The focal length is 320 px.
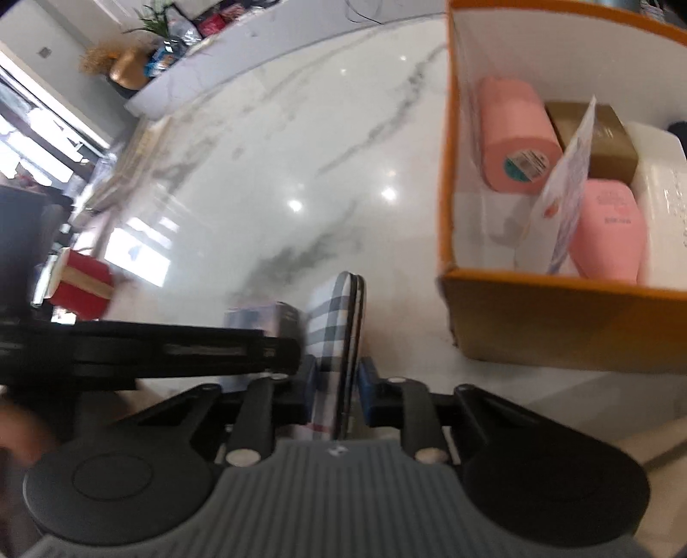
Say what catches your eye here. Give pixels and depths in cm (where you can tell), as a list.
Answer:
- pink bottle (610, 229): 12.2 cm
- gold-brown carton (610, 137)
- orange cardboard box (558, 319)
- thin printed leaflet (567, 192)
- pink cylinder (512, 133): 15.3 cm
- card box (265, 314): 18.6 cm

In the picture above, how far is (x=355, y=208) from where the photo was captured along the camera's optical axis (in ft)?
0.82

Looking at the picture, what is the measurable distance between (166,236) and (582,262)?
0.42 m

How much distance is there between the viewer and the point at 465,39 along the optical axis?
163 mm

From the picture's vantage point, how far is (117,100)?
189.4 centimetres

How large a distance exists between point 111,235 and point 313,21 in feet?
5.06

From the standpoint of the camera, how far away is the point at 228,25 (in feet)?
4.54

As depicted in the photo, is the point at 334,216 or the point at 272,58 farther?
the point at 272,58

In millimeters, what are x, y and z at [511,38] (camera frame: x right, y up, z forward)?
(122, 177, 150)

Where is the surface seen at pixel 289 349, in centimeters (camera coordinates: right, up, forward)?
(-2.3, -2.8, 14.8)

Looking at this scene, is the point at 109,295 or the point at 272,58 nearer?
the point at 109,295

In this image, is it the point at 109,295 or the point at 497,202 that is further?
the point at 109,295

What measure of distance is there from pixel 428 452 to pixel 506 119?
0.638ft

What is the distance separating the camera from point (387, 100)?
0.955 ft

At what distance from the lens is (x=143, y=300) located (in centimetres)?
33.7

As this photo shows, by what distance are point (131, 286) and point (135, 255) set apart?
55mm

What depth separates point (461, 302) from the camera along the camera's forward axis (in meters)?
0.10

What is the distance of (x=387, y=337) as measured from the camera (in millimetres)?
199
